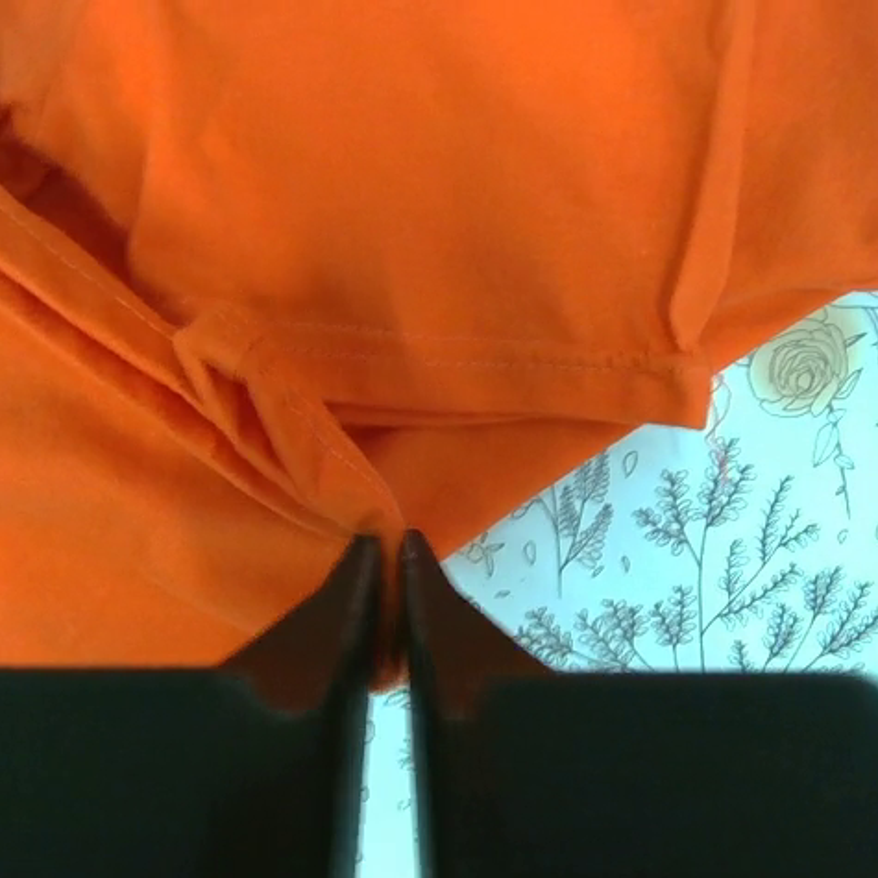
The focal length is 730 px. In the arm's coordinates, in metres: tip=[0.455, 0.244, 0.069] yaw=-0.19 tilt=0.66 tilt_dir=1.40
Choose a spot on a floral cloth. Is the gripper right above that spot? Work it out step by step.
Floral cloth: at (799, 536)
Where the gripper would land: (393, 493)
Gap right in the picture ≈ 0.113 m
Gap up in the picture ≈ -0.016 m
Picture right, in the arm's axes = (cos(yaw), sin(yaw)) = (cos(-0.19), sin(-0.19)) = (0.982, -0.189)
Picture up, in the arm's axes = (-sin(yaw), cos(yaw)) = (0.189, 0.982)
Move = gap right × picture right + gap up × picture up = 0.113 × (0.982, -0.189) + (-0.016) × (0.189, 0.982) = (0.108, -0.037) m
New position = tip + move = (0.455, 0.244) + (0.108, -0.037) = (0.563, 0.207) m
Length of the move = √(0.108² + (-0.037)²) = 0.114 m
Lined up (within 0.02 m)? 0.114 ≥ 0.02, so no
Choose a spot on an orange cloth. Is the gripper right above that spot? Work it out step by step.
Orange cloth: at (193, 291)
Where the gripper would land: (393, 493)
Gap right in the picture ≈ -0.047 m
Gap up in the picture ≈ 0.051 m
Picture right, in the arm's axes = (cos(yaw), sin(yaw)) = (cos(-0.19), sin(-0.19)) = (0.982, -0.189)
Picture up, in the arm's axes = (-sin(yaw), cos(yaw)) = (0.189, 0.982)
Move = gap right × picture right + gap up × picture up = -0.047 × (0.982, -0.189) + 0.051 × (0.189, 0.982) = (-0.037, 0.059) m
New position = tip + move = (0.455, 0.244) + (-0.037, 0.059) = (0.418, 0.303) m
Length of the move = √((-0.037)² + 0.059²) = 0.070 m
Lined up (within 0.02 m)? 0.070 ≥ 0.02, so no
